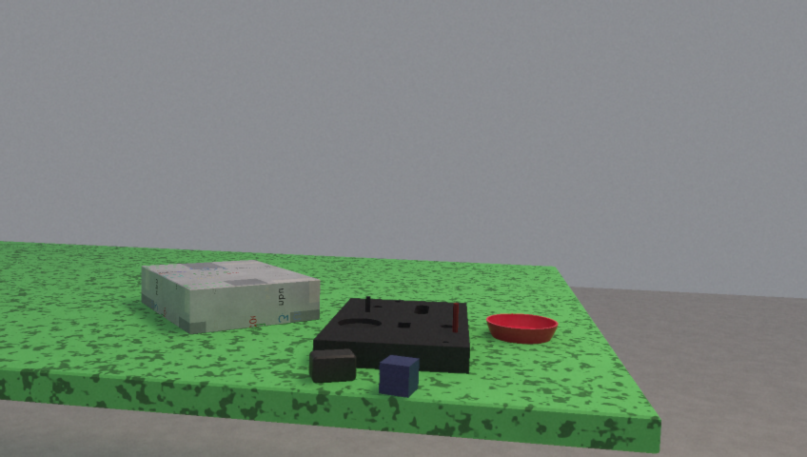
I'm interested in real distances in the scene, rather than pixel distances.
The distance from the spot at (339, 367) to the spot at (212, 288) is 23.3 centimetres.
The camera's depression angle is 4 degrees.
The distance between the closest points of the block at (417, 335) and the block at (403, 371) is 4.3 centimetres.
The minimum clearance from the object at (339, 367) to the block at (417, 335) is 0.5 centimetres.
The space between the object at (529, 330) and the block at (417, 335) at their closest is 2.2 centimetres.
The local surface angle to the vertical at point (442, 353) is 0 degrees.
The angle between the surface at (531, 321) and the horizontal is 69 degrees.
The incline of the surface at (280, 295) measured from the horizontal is 90 degrees.
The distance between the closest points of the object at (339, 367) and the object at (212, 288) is 18.4 centimetres.
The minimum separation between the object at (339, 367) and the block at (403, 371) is 3.1 centimetres.
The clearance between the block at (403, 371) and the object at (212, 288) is 25.4 centimetres.
